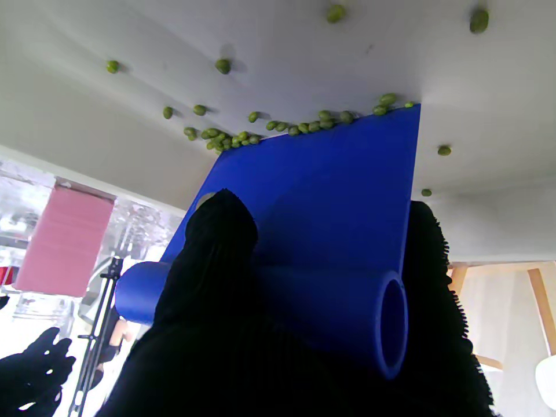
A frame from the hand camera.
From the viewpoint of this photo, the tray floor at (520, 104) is 12 cm away.
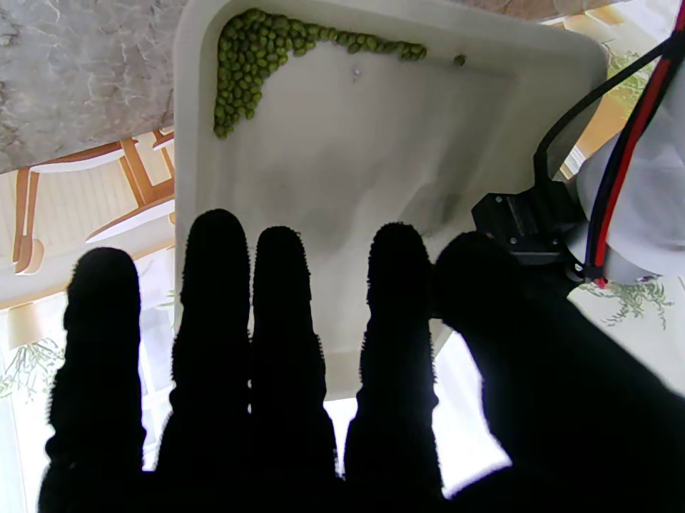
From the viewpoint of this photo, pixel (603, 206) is 21 cm away.
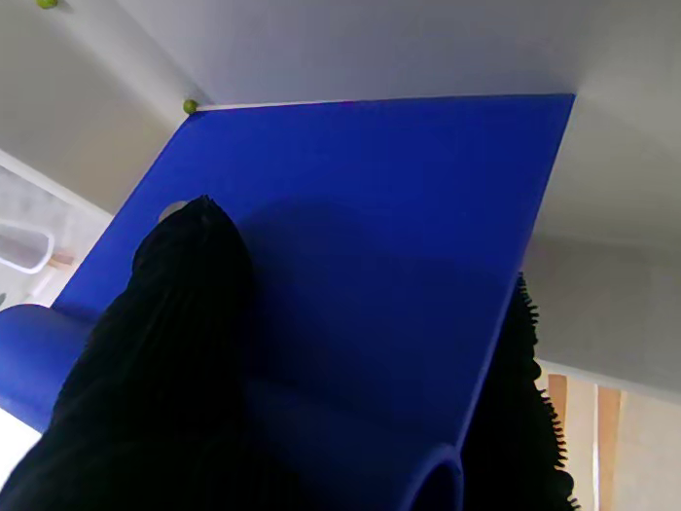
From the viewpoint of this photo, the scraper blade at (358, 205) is 11 cm away.
